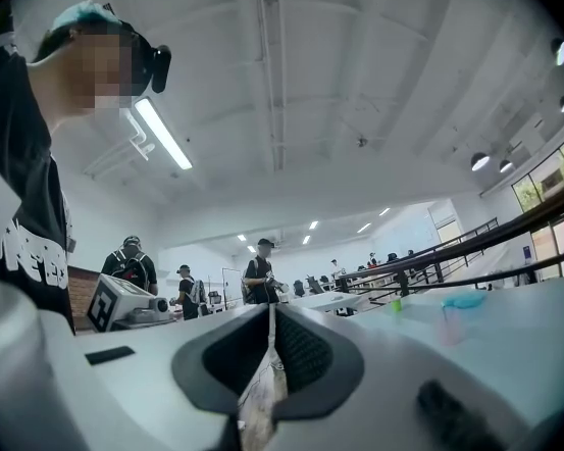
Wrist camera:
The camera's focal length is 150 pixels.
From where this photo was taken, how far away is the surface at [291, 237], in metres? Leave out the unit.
4.304
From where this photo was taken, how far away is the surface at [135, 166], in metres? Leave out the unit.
1.963
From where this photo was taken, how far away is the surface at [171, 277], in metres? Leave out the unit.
2.866
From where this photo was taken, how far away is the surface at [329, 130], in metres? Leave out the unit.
2.418
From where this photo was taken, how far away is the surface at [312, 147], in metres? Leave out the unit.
2.778
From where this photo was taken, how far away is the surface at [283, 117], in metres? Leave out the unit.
2.029
